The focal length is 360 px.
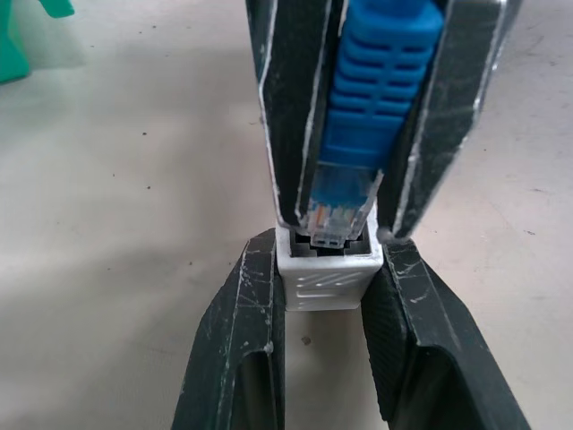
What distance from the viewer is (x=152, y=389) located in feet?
0.285

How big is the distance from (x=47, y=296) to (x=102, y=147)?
0.053m

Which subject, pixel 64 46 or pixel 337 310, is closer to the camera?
pixel 337 310

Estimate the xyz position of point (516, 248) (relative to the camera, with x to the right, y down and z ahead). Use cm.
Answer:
(6.8, 1.0, 10.4)

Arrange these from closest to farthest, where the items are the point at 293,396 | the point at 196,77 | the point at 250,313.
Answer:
1. the point at 250,313
2. the point at 293,396
3. the point at 196,77

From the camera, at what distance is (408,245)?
0.253ft

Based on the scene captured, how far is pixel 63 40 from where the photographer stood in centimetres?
15.2

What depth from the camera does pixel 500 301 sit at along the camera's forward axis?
3.81 inches

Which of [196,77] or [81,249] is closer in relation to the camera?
[81,249]

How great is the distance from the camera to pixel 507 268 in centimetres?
10.1

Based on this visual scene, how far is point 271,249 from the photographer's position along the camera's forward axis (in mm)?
79

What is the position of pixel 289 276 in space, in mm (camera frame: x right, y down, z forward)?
(1, 13, 76)

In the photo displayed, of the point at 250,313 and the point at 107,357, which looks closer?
the point at 250,313

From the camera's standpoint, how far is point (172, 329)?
0.094 m

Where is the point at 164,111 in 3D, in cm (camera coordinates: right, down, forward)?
(-4.5, -3.9, 12.9)

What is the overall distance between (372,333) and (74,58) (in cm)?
15.7

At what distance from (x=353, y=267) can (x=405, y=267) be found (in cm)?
1.0

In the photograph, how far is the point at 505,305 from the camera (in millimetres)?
96

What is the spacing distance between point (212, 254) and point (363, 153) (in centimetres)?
6.1

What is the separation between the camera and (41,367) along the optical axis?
0.090 m

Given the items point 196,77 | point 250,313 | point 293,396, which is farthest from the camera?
point 196,77

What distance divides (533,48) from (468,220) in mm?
95

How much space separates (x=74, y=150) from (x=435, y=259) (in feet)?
0.405
